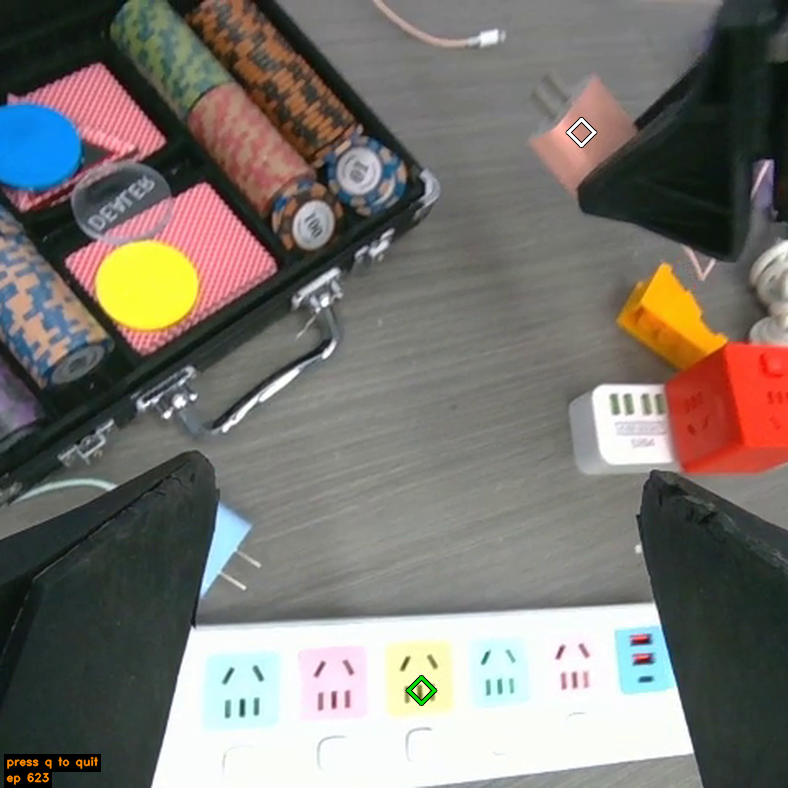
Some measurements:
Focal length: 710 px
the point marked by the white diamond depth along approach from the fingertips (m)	0.22
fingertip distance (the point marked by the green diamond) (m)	0.23
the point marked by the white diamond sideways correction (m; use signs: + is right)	0.07
